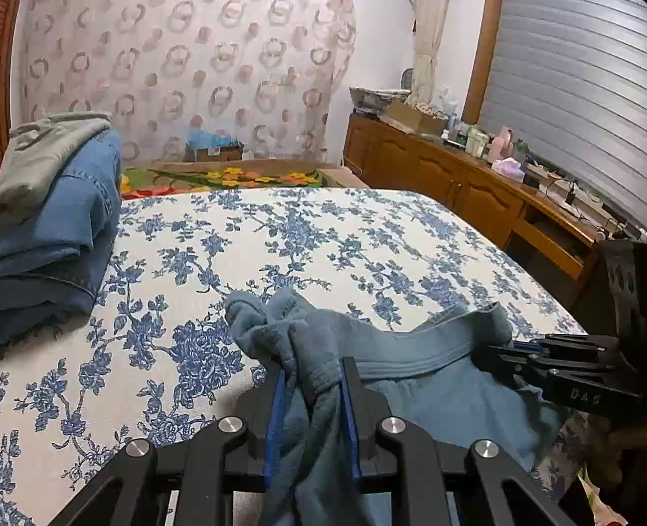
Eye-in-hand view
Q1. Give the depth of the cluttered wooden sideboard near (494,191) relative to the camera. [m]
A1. 1.283 meters

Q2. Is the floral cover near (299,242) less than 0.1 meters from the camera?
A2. no

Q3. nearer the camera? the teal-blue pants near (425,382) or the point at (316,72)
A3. the teal-blue pants near (425,382)

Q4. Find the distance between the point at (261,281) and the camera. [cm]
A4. 25.5 centimeters

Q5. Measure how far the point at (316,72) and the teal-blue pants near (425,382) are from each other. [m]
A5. 2.248 meters

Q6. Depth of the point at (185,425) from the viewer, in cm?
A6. 13.9 centimeters

